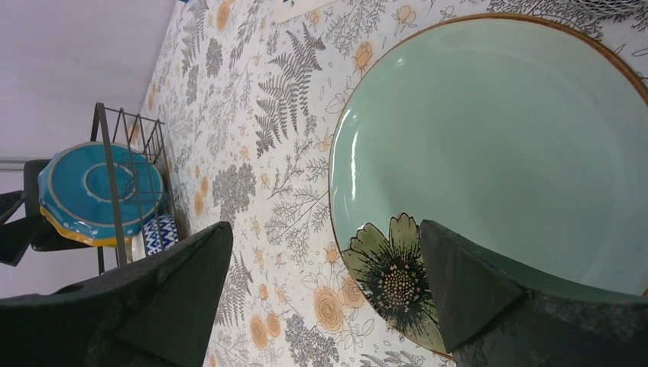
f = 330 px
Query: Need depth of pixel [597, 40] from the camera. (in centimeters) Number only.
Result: 15.6
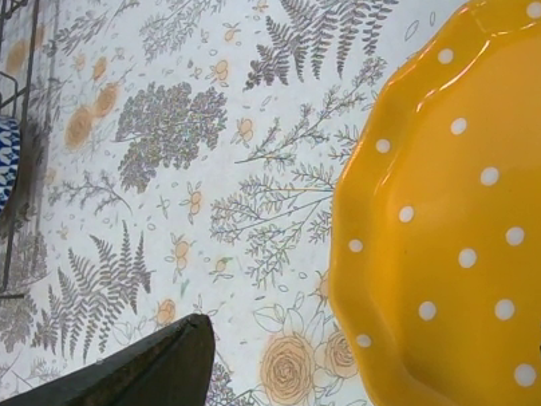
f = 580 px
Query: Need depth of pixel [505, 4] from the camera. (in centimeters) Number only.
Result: 23.1
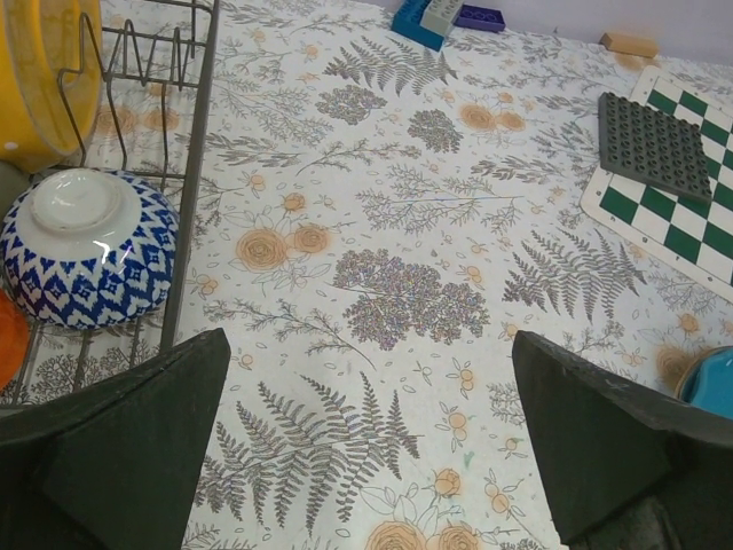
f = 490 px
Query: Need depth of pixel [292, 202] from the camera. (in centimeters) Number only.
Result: 42.4
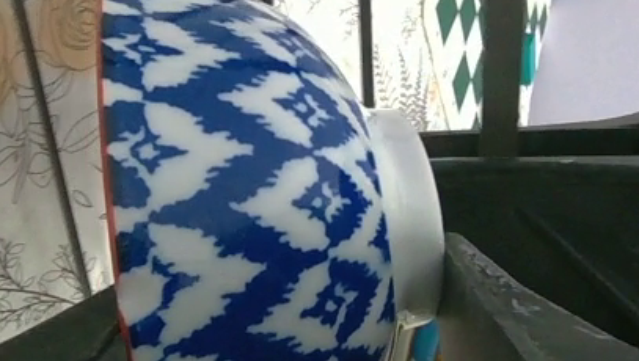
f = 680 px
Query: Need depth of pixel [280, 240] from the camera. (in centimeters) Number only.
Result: 9.6
